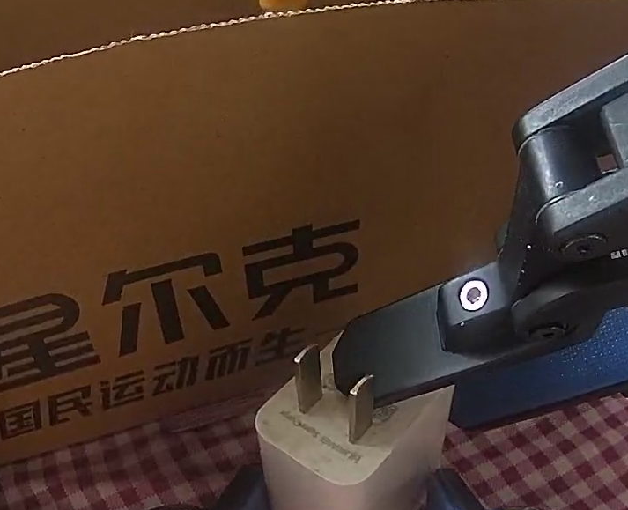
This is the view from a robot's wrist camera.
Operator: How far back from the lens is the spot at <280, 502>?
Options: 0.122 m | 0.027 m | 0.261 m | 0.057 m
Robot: 0.122 m
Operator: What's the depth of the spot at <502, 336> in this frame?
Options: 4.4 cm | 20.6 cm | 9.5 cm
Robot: 9.5 cm
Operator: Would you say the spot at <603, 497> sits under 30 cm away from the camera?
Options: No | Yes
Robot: Yes
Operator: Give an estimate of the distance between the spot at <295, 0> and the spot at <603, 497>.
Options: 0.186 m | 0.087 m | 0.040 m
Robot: 0.186 m
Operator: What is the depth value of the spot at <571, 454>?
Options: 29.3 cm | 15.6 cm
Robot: 15.6 cm
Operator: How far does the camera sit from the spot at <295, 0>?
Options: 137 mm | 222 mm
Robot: 222 mm
